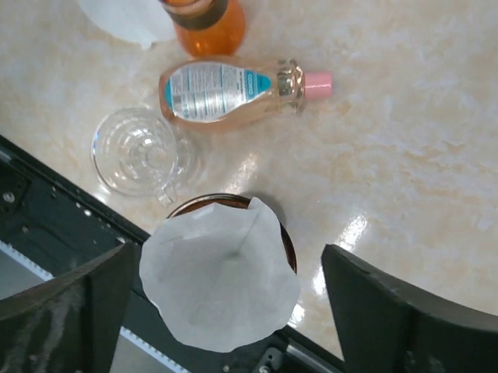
Q: The bottle label at pixel (x=204, y=90) is how far from the camera?
A: about 38.4 centimeters
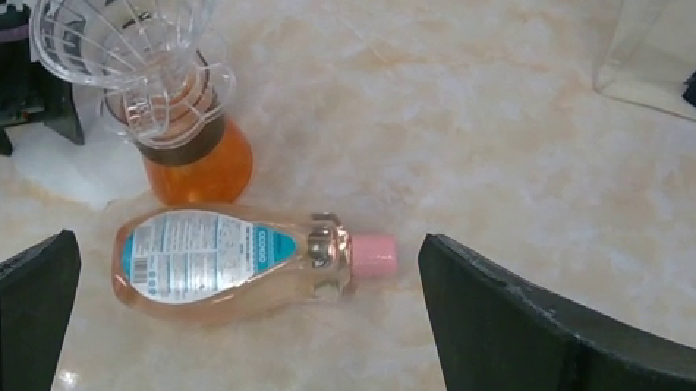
Q: The pink soap bottle is how far from the camera?
A: about 40.0 centimeters
